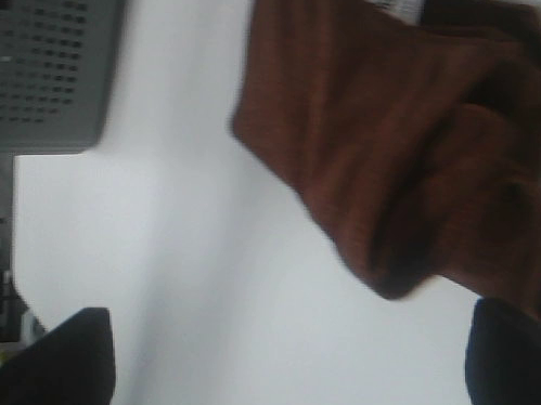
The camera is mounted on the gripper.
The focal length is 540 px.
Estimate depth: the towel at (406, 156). Roughly 18.5 cm.
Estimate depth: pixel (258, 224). Roughly 33.7 cm.
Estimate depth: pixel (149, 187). Roughly 42.5 cm.
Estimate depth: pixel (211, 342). Roughly 38.3 cm.
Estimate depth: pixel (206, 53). Roughly 35.9 cm.
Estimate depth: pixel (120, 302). Roughly 47.3 cm.
